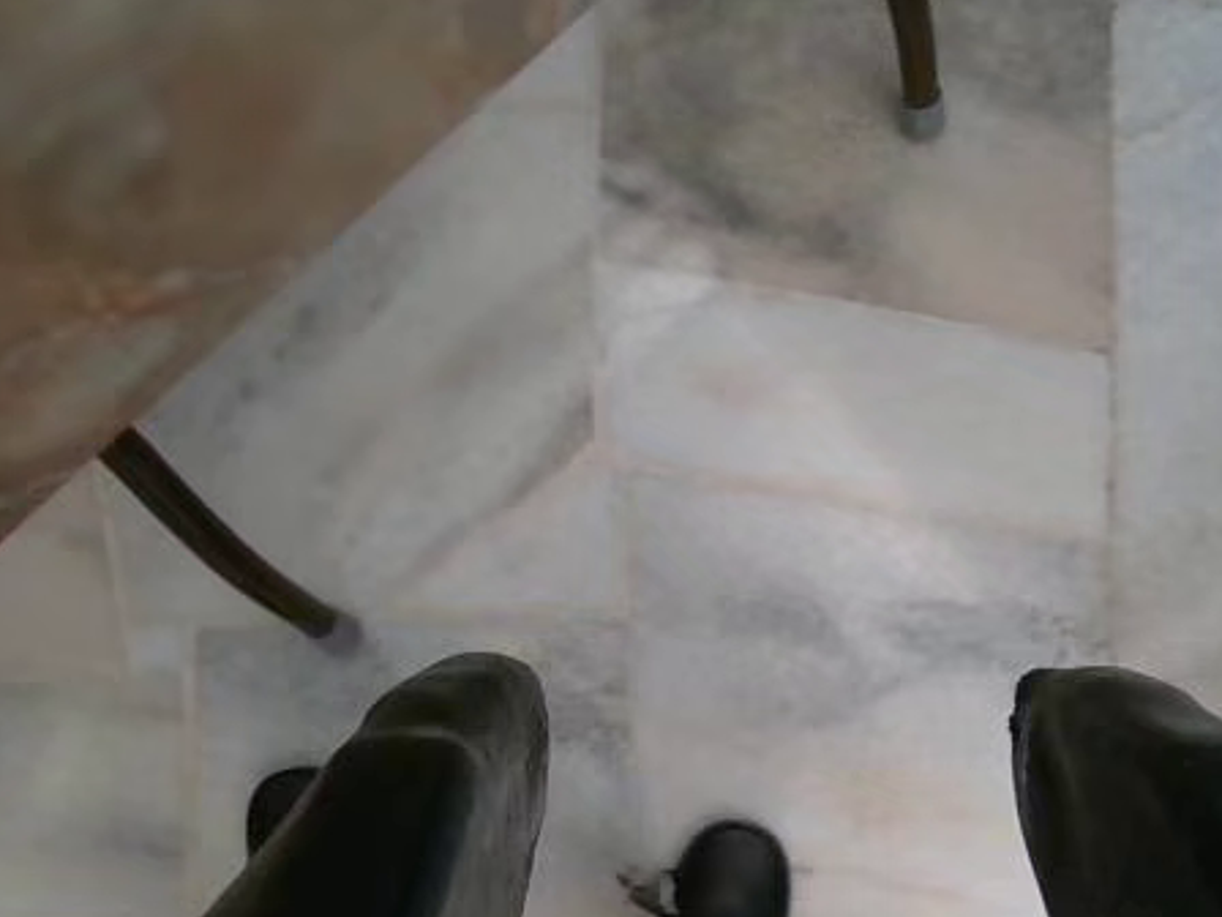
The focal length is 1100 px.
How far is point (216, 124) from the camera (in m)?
0.351
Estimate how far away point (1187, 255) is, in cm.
66.3
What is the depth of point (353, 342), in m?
0.667
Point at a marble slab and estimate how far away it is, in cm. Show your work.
Pixel: (759, 162)
Endpoints: (606, 165), (1108, 165)
Span in pixels = 1108 − 606 = 502 px
True span ≈ 30.6 cm
Distance from the camera = focal length × true span ÷ span in pixels = 1100 × 30.6 ÷ 502 = 67.1 cm
